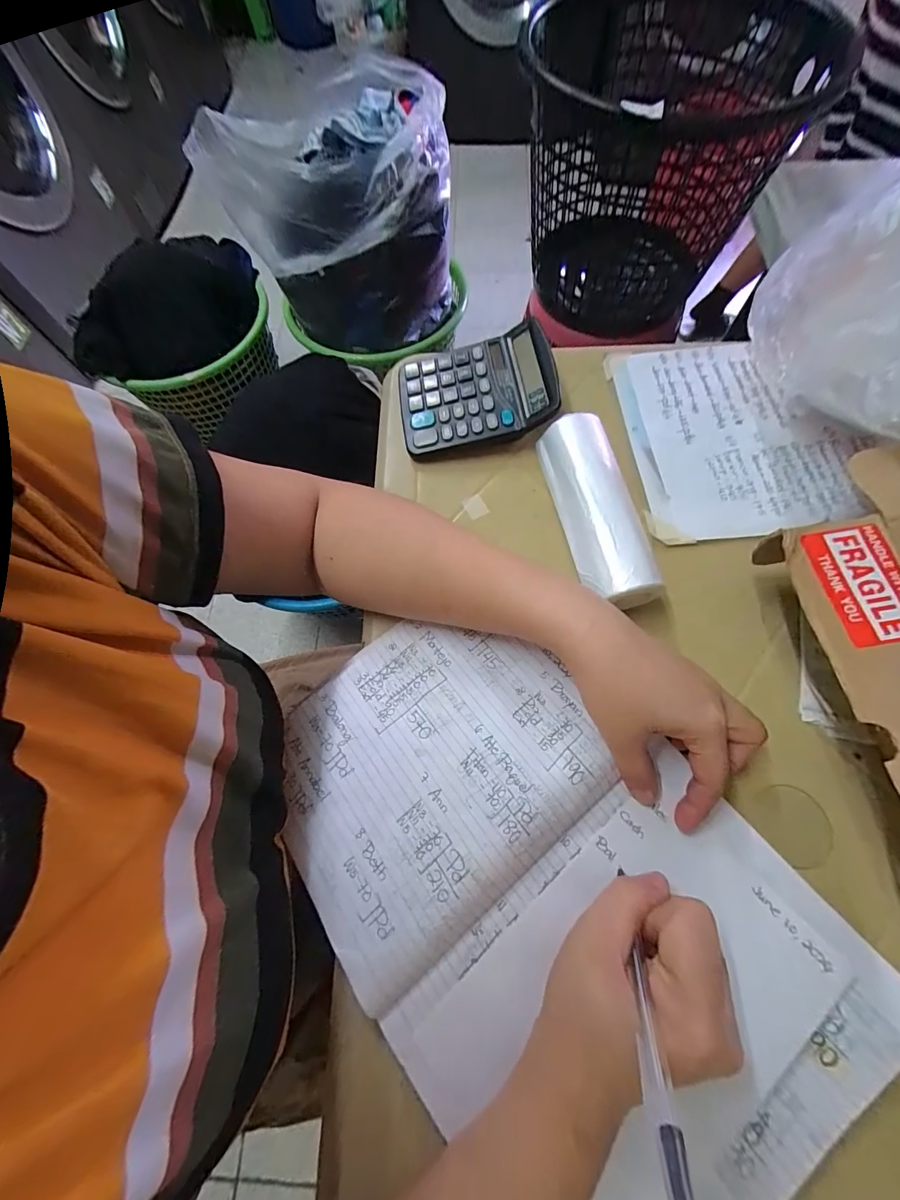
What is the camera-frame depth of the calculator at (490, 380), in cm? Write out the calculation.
Edges: (402, 424), (556, 367)
Actual span across the line of sight: about 15.5 cm
Span in pixels = sqrt((556 - 402)^2 + (424 - 367)^2) = 164 px
Focal length: about 420 px
Depth = focal length * actual span / span in pixels = 420 * 15.5 / 164 = 39.7 cm
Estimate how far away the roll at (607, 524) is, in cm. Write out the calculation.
Edges: (565, 414), (632, 608)
Actual span across the line of sight: about 16.6 cm
Span in pixels = sqrt((632 - 565)^2 + (608 - 414)^2) = 205 px
Depth = focal length * actual span / span in pixels = 420 * 16.6 / 205 = 34.0 cm
